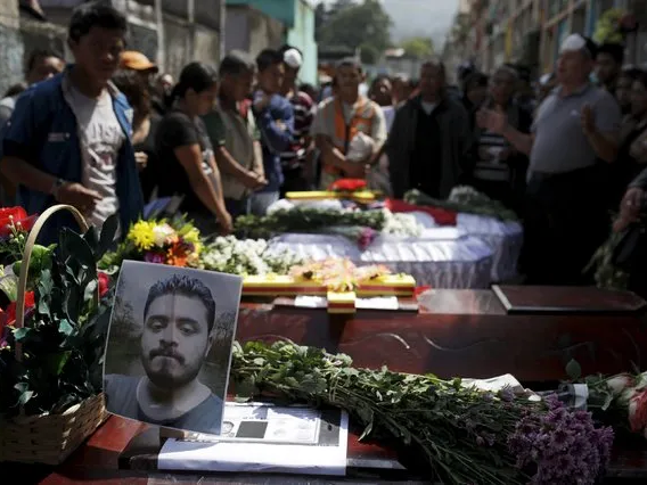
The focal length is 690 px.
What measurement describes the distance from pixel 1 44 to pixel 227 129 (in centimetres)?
158

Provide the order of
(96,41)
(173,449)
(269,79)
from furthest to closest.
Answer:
1. (269,79)
2. (96,41)
3. (173,449)

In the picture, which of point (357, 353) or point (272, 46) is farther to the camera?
point (272, 46)

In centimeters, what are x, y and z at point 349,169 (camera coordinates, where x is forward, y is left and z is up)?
(541, -20, 57)

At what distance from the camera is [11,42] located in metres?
4.58

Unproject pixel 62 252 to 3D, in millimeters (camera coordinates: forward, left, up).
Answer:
(1593, 597, -22)

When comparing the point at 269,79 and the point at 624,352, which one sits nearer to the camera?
the point at 624,352

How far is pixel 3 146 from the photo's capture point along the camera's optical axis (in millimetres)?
2780

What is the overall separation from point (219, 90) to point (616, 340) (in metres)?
2.82

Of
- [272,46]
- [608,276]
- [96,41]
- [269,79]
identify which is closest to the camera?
[96,41]

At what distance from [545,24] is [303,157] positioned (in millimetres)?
14860

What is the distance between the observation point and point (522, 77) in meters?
8.02

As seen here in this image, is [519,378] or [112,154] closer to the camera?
[519,378]

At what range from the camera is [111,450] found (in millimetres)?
1579

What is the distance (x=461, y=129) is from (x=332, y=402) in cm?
415

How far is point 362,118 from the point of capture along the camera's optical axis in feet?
17.9

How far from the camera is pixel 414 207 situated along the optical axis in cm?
450

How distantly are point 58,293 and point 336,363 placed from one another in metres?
0.70

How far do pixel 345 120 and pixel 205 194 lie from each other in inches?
78.3

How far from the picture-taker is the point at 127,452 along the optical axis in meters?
1.53

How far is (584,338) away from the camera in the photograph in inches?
94.8

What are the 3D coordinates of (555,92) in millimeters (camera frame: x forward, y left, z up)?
(4656, -1564, 1011)

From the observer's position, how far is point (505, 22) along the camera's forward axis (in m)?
30.2
